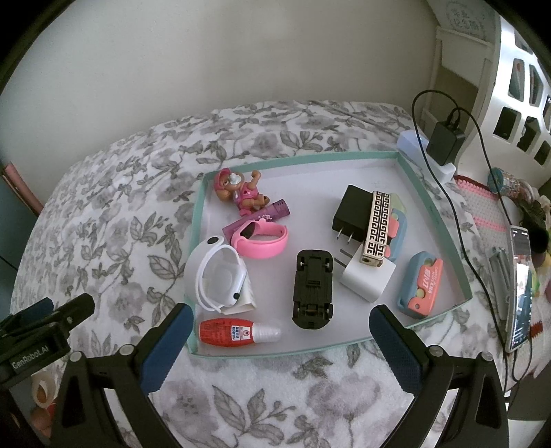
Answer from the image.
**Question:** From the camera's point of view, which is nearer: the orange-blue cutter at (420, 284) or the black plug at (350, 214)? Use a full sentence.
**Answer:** For the orange-blue cutter at (420, 284) versus the black plug at (350, 214), closer to the camera is the orange-blue cutter.

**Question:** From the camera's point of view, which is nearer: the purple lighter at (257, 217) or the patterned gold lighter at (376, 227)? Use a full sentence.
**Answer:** For the purple lighter at (257, 217) versus the patterned gold lighter at (376, 227), closer to the camera is the patterned gold lighter.

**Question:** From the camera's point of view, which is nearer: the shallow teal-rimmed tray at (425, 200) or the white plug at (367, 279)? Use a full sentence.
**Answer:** For the shallow teal-rimmed tray at (425, 200) versus the white plug at (367, 279), closer to the camera is the white plug.

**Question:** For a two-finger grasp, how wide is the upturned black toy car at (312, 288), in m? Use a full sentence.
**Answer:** The physical width of the upturned black toy car at (312, 288) comes out to 0.034 m.

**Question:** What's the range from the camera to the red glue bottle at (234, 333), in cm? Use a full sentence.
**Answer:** The red glue bottle at (234, 333) is at a depth of 17.4 cm.

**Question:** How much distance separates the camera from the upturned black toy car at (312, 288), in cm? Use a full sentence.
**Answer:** The distance between the lens and the upturned black toy car at (312, 288) is 18.2 cm.

